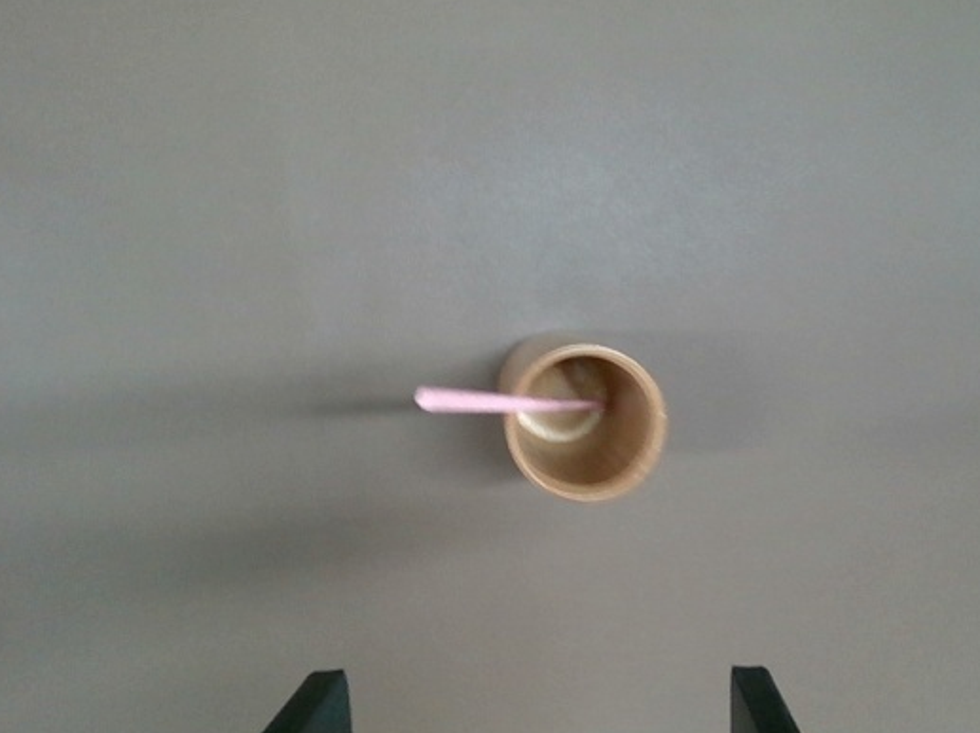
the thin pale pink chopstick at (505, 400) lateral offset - left by 28 millimetres
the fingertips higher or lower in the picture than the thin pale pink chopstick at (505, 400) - lower
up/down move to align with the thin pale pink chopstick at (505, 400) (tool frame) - up by 47 millimetres
